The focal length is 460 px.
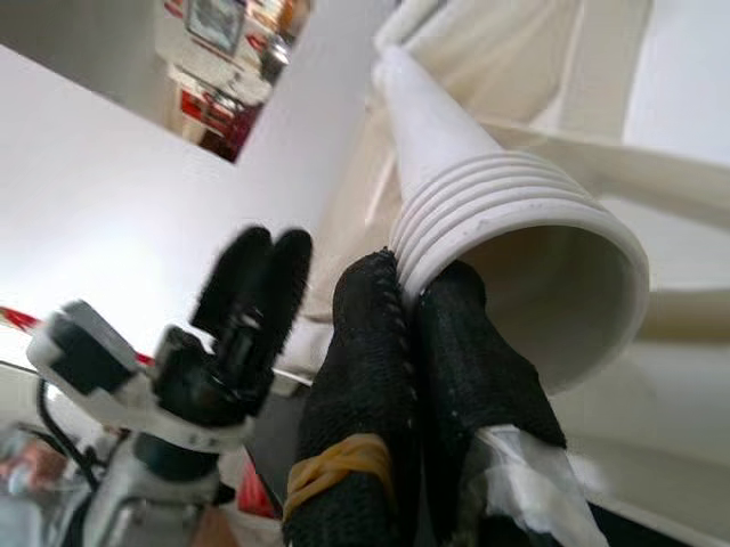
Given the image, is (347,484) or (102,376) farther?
(102,376)

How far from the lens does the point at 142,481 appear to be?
0.234m

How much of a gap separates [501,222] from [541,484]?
0.040 m

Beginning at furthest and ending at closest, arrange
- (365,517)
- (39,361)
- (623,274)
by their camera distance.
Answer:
(39,361)
(623,274)
(365,517)

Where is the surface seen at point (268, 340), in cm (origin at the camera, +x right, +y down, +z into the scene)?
(-4.9, 3.7, 23.1)

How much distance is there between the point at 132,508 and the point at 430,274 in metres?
0.234

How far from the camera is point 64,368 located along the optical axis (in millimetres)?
205

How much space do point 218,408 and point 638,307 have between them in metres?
0.206

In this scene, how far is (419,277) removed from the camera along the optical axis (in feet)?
0.259

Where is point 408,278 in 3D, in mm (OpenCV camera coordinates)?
(7, 2, 81)

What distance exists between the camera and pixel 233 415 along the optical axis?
23.9 cm

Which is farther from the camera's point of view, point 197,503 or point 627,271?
point 197,503

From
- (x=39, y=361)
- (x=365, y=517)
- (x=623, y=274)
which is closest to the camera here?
(x=365, y=517)

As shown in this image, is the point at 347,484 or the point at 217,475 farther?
the point at 217,475

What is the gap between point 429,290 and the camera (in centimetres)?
7.6

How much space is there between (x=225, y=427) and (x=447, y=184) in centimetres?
20.0

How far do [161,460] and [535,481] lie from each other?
0.228m

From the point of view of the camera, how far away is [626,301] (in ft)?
0.279

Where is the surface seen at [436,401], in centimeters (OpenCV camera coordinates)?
(0.9, 1.8, 6.2)

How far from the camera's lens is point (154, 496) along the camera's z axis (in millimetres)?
236

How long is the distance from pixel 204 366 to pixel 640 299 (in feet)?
0.686

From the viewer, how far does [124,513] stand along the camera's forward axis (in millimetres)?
230

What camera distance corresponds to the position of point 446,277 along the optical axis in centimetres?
7.7
